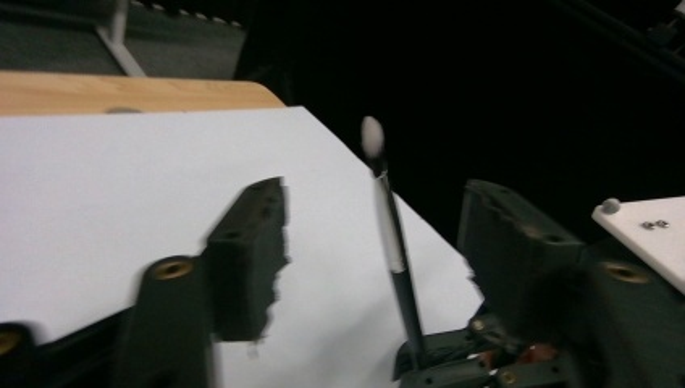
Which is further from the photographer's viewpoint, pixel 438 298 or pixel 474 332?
pixel 438 298

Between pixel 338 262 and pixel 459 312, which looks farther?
pixel 459 312

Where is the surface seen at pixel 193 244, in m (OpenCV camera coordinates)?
(-0.119, 0.040, 0.278)

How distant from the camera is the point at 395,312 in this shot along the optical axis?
0.326 metres

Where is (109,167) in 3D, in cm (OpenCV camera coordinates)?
(-19.7, -2.3, 29.3)

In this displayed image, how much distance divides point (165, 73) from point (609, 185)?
5.587 ft

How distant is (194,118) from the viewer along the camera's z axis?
0.397 metres

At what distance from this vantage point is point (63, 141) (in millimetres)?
290

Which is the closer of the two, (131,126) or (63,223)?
(63,223)

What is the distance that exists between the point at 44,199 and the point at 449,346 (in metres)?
0.283

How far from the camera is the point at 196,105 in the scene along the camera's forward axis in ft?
1.482

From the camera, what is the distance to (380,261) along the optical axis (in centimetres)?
36.9

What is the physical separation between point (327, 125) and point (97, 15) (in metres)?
1.275

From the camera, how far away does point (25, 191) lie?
0.244m

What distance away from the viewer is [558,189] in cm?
90.0

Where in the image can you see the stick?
(396, 243)

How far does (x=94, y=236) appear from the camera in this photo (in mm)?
244

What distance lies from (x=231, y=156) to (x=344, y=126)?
0.969 m
